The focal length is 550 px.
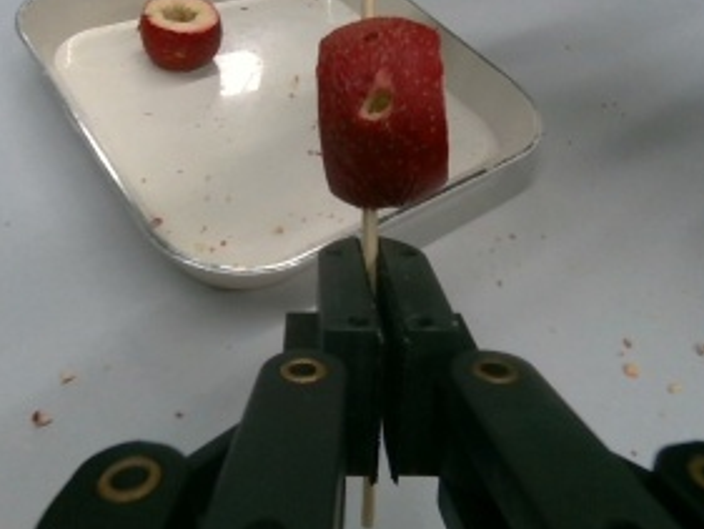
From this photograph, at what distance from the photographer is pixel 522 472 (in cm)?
5.5

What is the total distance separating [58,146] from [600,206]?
19.2 cm

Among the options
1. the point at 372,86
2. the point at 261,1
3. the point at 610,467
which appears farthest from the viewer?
the point at 261,1

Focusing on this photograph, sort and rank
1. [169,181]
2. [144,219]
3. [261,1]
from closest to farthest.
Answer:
[144,219]
[169,181]
[261,1]

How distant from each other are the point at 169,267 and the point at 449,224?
93mm

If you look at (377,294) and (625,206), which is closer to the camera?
(377,294)

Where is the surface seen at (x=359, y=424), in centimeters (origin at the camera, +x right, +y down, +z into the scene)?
(0.1, 2.3, 7.9)

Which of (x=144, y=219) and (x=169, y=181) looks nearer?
(x=144, y=219)

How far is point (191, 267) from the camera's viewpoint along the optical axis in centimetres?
13.4

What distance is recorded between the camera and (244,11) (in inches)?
9.15

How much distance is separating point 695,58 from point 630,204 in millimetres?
142

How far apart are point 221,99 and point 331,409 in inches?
6.27

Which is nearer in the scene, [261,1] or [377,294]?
[377,294]

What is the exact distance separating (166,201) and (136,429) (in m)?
0.07

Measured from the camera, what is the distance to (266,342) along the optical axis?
0.476 ft

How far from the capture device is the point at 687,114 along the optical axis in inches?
10.31

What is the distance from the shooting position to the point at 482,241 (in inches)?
7.29

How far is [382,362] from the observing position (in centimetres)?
8.2

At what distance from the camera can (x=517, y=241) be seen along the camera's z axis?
189mm

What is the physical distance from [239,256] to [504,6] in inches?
8.74

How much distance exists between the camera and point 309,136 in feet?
0.63

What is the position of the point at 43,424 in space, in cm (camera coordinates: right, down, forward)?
(-7.1, 3.7, 12.1)

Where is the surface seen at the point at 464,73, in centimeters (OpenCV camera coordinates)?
(4.5, -7.7, 22.3)
